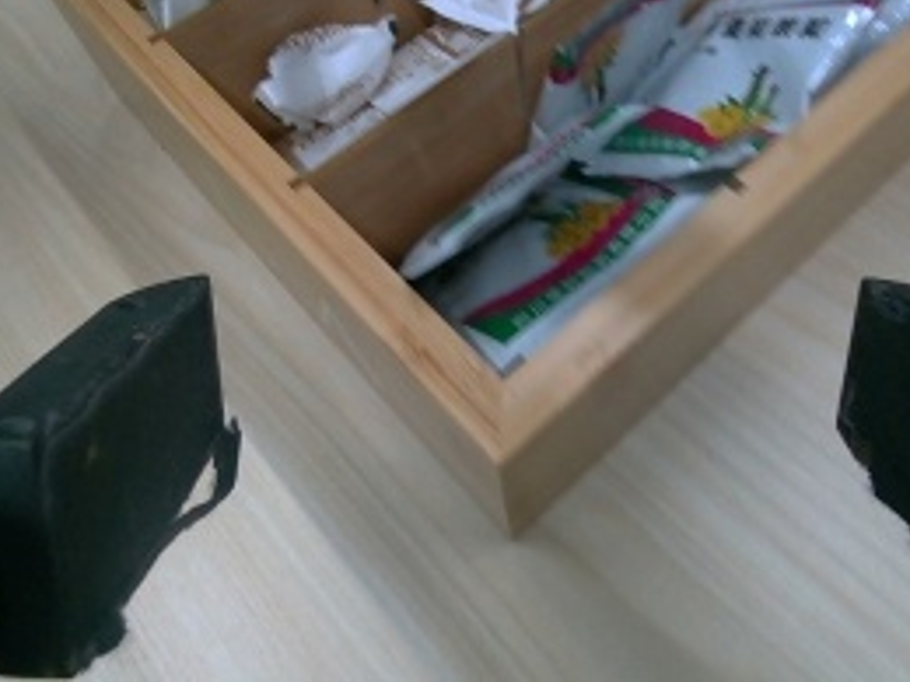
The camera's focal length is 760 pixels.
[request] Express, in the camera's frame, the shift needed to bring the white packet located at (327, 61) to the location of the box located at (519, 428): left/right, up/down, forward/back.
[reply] Right: 5.2 cm, down: 9.2 cm, back: 8.5 cm
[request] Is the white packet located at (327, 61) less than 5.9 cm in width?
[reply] Yes
